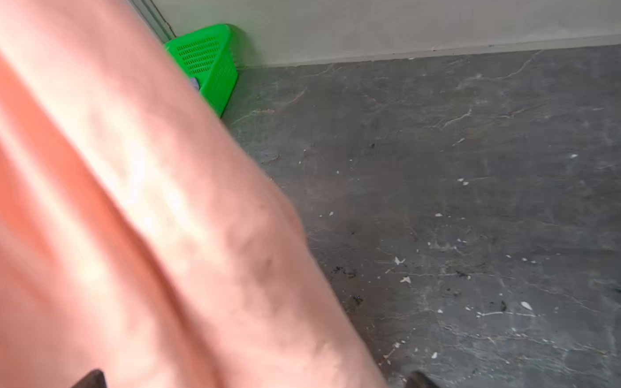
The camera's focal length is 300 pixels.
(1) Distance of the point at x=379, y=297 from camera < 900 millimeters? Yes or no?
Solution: yes
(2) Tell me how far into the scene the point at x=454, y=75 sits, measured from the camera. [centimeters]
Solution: 51.0 centimeters
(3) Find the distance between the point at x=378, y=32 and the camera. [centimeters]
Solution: 57.2 centimeters
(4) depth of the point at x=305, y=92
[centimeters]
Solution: 60.3 centimeters
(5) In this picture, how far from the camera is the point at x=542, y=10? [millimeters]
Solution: 483 millimeters
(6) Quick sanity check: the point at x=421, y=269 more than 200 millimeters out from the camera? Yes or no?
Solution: yes
